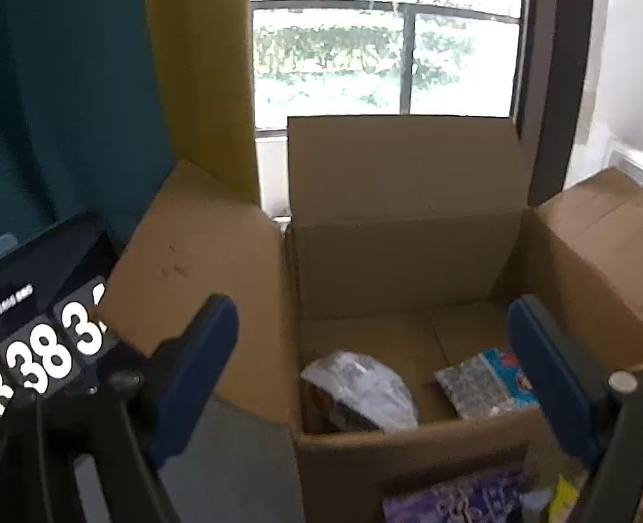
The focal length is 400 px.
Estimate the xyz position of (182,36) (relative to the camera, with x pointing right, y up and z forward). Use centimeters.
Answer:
(-10.5, 15.5, 23.8)

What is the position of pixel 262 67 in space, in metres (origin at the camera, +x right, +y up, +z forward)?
(-0.287, 0.854, 1.607)

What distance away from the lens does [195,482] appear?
28.3 cm

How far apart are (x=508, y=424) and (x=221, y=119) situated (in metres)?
0.296

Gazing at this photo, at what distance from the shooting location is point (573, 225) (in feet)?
1.118

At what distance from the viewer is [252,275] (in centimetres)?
28.2

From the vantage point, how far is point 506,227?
0.404 m

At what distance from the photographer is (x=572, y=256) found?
32.5cm

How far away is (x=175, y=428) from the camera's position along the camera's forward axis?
3.06 inches

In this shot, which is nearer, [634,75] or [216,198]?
[216,198]

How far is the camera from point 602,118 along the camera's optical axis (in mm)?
1706

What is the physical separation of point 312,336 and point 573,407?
1.201ft

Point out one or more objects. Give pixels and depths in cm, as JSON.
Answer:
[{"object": "silver bag", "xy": [360, 386], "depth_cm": 27.2}, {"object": "open box", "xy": [404, 232], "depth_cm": 39.7}, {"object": "blue bag", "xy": [490, 377], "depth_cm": 32.2}]

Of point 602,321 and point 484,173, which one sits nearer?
point 602,321

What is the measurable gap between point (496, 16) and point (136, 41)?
2009mm

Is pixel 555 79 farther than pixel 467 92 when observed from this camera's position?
No

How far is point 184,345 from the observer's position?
9.1cm

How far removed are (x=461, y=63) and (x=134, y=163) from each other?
189.3 cm
